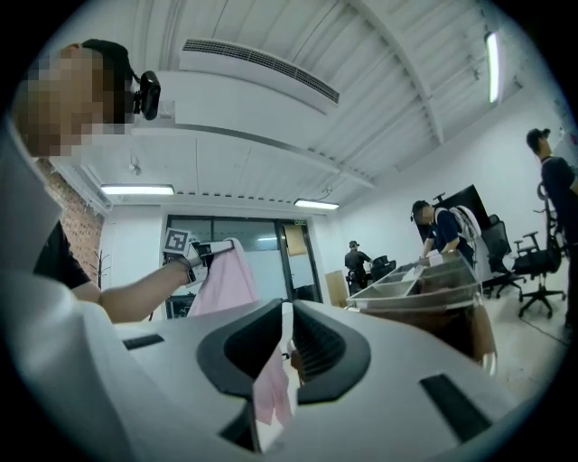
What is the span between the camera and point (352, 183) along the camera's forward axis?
3.069m

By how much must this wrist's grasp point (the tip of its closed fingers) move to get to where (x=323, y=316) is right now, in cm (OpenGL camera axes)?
(2.7, 0.6, 4.1)

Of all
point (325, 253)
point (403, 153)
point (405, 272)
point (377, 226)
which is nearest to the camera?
point (405, 272)

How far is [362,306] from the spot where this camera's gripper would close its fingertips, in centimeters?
49.3

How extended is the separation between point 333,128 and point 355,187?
1.989 meters

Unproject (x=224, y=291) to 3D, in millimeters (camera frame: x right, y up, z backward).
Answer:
(-162, -159, -313)

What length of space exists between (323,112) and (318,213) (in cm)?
307.5

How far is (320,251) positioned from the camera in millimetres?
3650

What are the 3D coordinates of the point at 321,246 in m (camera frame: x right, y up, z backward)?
(0.926, -0.473, -3.712)

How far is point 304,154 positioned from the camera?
1.865m

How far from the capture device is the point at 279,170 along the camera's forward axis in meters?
2.343

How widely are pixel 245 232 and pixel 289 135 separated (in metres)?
2.427

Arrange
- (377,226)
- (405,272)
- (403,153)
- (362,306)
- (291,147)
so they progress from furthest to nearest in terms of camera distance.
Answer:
(377,226)
(403,153)
(291,147)
(405,272)
(362,306)

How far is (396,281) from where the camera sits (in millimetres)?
652

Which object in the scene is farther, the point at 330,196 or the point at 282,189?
the point at 330,196

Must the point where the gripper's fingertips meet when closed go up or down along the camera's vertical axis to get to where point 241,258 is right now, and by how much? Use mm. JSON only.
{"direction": "down", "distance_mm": 31}

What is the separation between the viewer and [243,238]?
3159 millimetres

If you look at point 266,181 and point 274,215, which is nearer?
point 266,181

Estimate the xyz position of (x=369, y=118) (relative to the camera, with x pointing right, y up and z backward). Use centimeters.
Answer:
(118.6, 161.2, -146.7)

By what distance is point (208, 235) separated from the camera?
2781 mm

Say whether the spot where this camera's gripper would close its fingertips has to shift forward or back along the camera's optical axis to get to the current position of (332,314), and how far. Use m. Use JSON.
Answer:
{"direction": "back", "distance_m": 0.040}

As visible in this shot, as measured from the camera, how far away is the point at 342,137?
5.889ft

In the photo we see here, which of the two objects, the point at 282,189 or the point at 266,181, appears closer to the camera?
the point at 266,181

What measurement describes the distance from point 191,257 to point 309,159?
205.0 cm

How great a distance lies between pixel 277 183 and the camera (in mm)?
2686

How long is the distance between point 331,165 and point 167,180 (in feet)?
9.398

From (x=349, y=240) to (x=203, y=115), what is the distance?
159.51 inches
